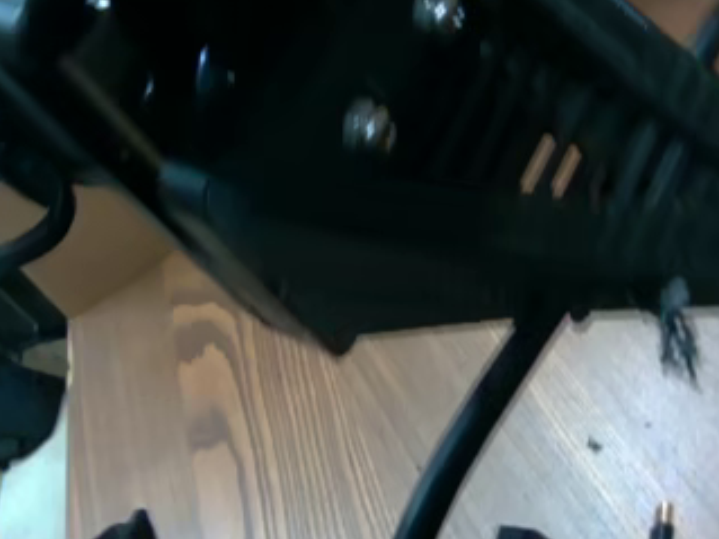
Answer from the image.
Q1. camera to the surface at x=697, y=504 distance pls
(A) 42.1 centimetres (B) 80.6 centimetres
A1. A

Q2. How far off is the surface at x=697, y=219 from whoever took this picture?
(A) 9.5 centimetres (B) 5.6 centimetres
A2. A

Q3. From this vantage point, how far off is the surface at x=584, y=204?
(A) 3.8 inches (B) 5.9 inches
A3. A

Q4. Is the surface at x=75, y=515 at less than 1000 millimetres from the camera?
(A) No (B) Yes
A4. B

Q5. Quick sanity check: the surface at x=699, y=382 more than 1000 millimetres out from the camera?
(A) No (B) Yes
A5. A

